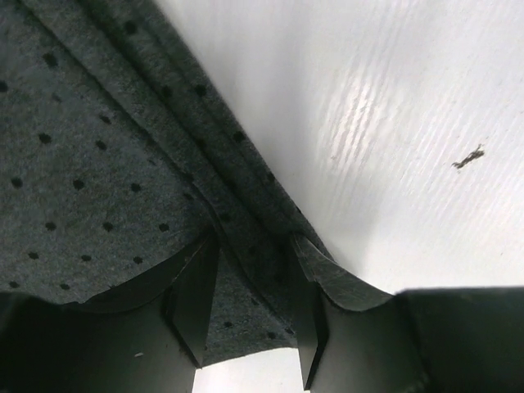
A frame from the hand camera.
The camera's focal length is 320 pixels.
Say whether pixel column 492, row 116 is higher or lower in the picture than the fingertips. higher
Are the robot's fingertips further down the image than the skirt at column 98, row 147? yes
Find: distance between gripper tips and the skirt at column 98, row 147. about 7.4 cm
